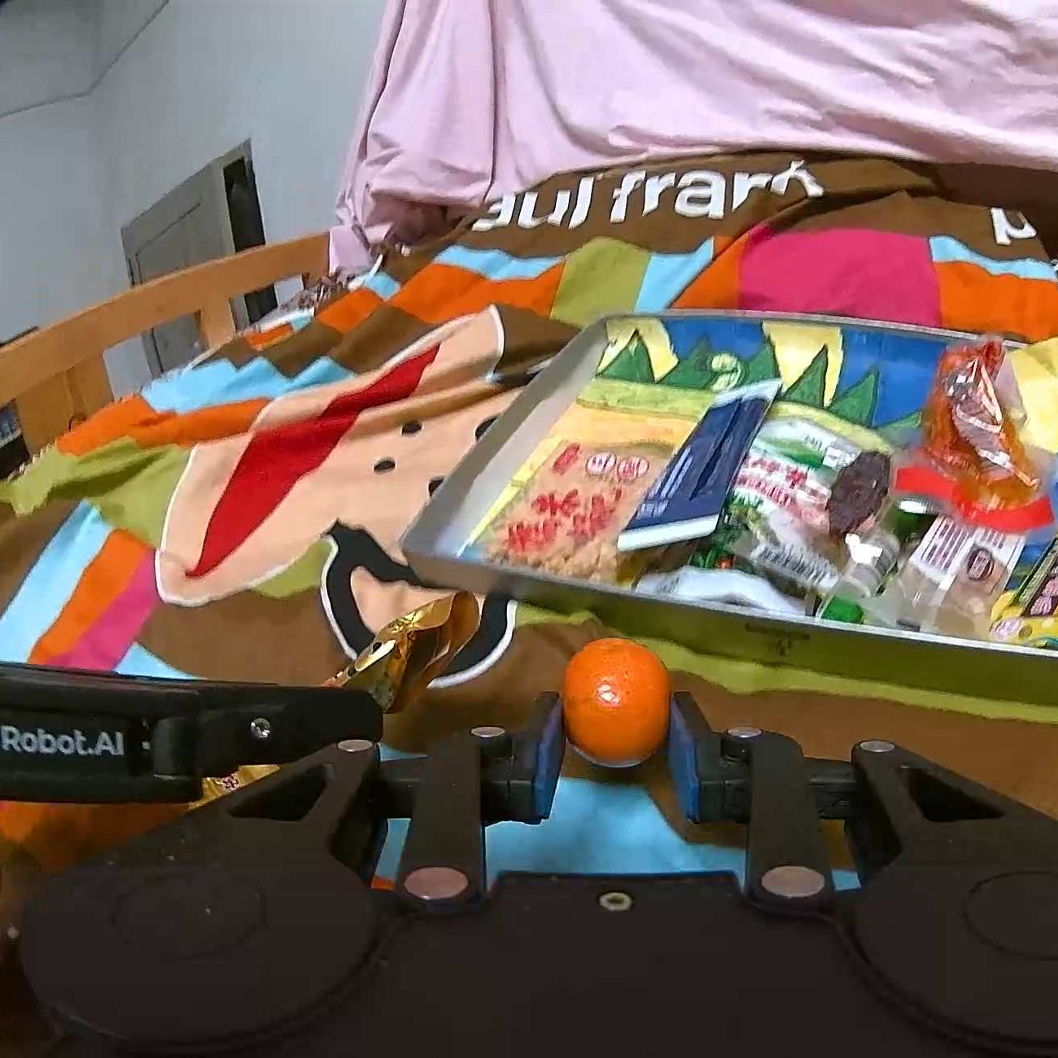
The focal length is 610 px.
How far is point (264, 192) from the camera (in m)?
1.082
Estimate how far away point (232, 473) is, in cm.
32.9
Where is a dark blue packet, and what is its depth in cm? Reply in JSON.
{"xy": [701, 472], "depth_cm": 26.6}
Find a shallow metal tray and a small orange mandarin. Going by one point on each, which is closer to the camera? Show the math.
Shallow metal tray: at (780, 642), depth ≈ 20.7 cm
Small orange mandarin: at (614, 705), depth ≈ 13.2 cm
Compare the depths: 13.2 < 20.7
Closer to the camera: small orange mandarin
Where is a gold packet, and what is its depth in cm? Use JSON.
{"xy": [413, 652], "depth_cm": 15.4}
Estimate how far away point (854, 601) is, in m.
0.212
